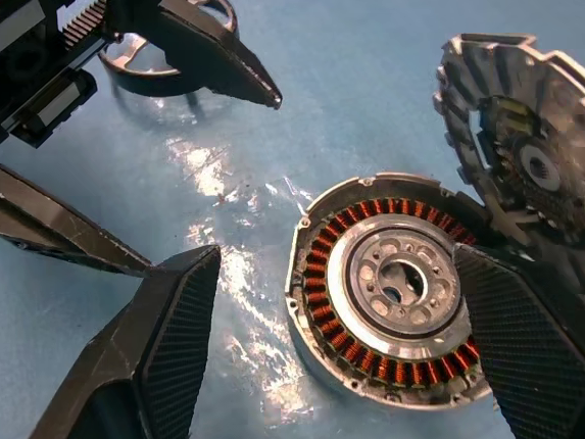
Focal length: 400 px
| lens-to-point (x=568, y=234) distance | 12 cm |
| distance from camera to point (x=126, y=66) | 23 cm |
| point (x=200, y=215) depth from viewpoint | 21 cm |
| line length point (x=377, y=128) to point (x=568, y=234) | 13 cm |
